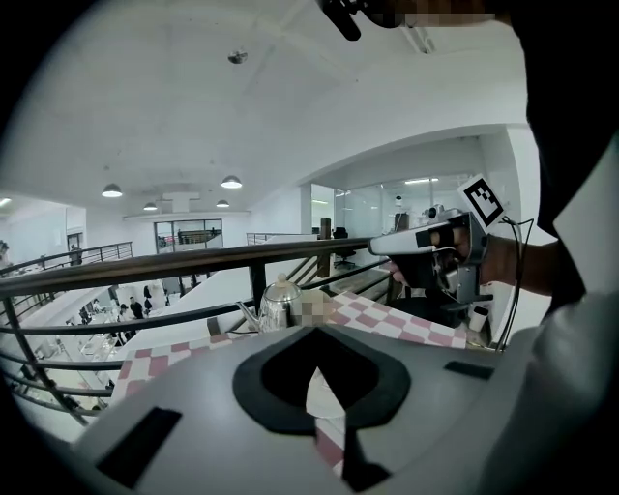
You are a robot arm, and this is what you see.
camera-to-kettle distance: 0.33 metres
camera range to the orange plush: not visible
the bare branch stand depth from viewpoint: bare branch stand not visible
